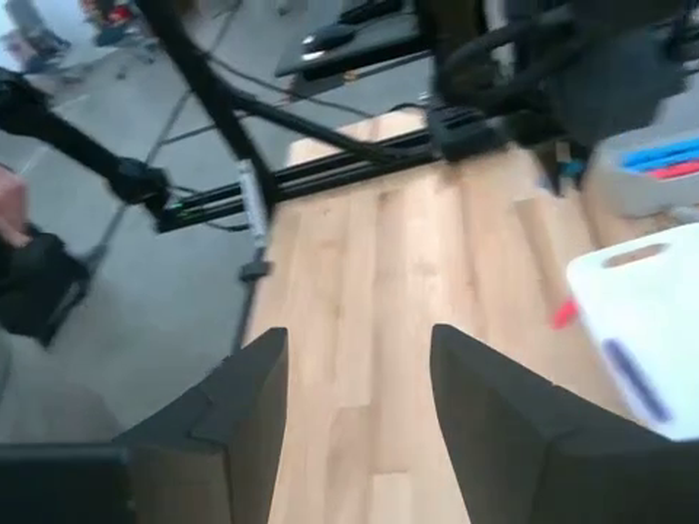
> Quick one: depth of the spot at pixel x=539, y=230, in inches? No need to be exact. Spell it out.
Twenty-five inches.
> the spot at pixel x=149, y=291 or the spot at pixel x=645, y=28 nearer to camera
The spot at pixel x=645, y=28.
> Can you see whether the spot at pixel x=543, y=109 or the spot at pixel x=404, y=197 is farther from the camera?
The spot at pixel x=404, y=197.
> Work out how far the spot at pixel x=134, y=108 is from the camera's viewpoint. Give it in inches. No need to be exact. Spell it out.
One hundred fifty-eight inches.
